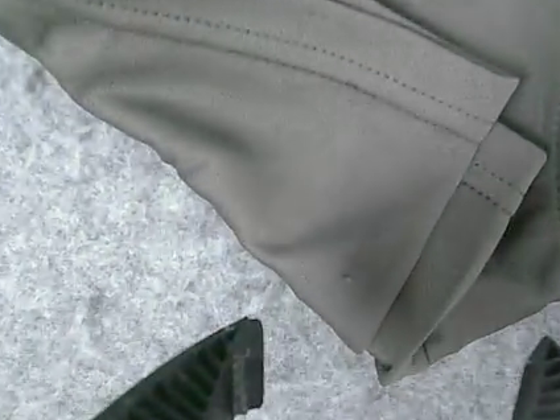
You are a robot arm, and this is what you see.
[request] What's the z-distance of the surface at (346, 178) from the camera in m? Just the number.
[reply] 0.154
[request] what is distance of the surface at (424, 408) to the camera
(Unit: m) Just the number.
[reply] 0.198
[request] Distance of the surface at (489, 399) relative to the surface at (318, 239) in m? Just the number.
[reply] 0.093
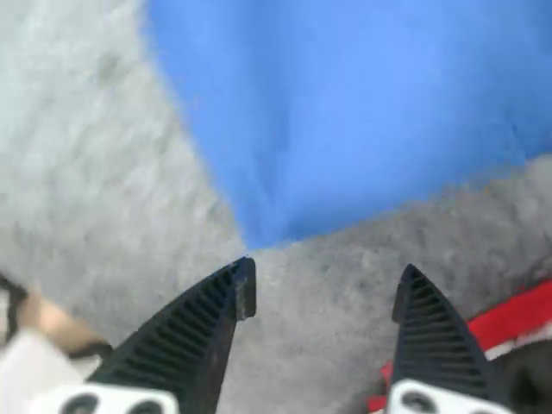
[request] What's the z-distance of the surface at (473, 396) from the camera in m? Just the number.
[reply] 0.076
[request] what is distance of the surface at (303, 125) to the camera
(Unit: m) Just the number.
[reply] 0.142
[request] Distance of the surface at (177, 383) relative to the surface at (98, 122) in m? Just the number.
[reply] 0.097
